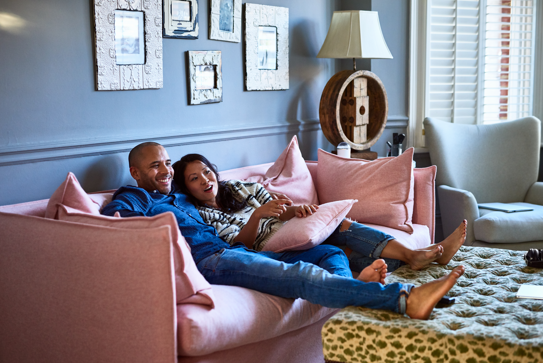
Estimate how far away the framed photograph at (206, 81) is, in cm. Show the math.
Endpoints: (204, 50), (205, 103)
Real size ~ 28.9 cm
Apparent size = sqrt((205 - 204)**2 + (103 - 50)**2) = 53 px
Focal length ~ 500 px
Depth = focal length * real size / apparent size = 500 * 28.9 / 53 = 272.6 cm
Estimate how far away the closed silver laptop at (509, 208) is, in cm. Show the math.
Endpoints: (480, 203), (531, 210)
Real size ~ 32.9 cm
Apparent size = sqrt((531 - 480)**2 + (210 - 203)**2) = 51 px
Depth = focal length * real size / apparent size = 500 * 32.9 / 51 = 322.5 cm
